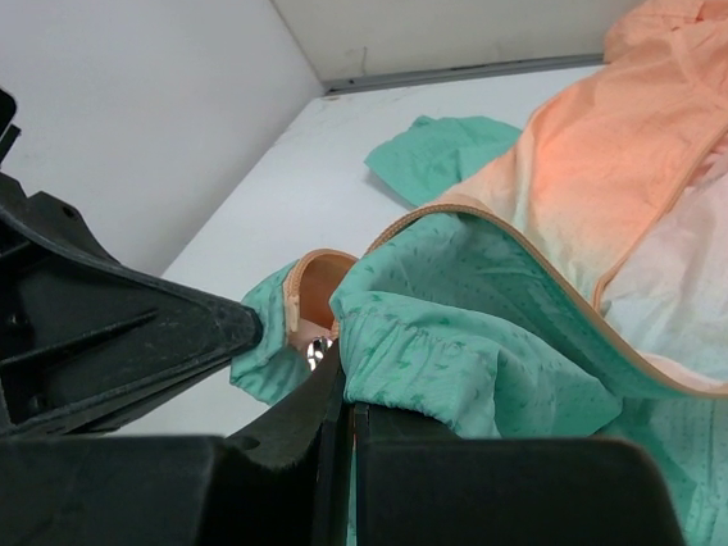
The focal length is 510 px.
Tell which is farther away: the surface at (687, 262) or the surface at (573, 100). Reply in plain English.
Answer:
The surface at (573, 100) is more distant.
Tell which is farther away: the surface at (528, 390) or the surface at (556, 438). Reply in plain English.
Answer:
The surface at (528, 390) is more distant.
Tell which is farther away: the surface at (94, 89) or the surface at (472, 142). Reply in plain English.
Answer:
The surface at (94, 89) is more distant.
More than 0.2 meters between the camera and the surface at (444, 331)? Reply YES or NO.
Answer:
NO
